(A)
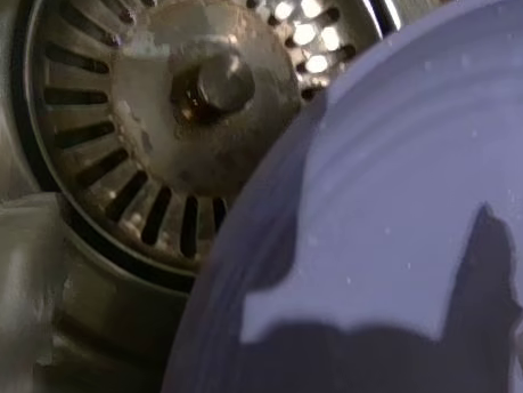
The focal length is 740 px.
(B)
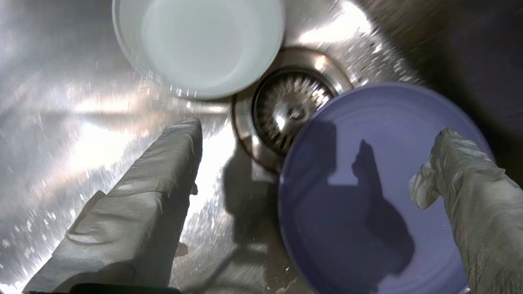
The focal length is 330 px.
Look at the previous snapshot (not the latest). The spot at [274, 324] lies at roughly 5.6 inches from the camera.
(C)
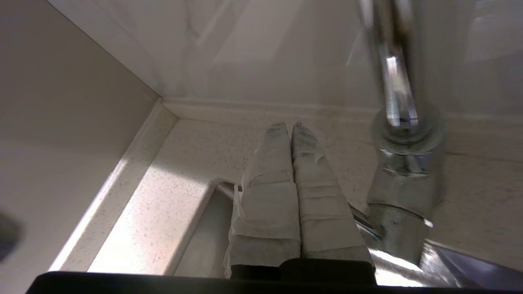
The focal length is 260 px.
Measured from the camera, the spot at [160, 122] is 20.7 inches away.
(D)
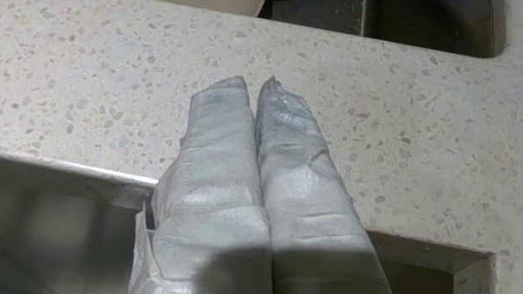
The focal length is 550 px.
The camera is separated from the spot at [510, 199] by 9.9 inches.
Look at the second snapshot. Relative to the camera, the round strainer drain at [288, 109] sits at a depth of 11.7 inches.
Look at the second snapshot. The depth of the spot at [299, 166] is 11.0 inches.
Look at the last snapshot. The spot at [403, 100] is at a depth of 10.4 inches.
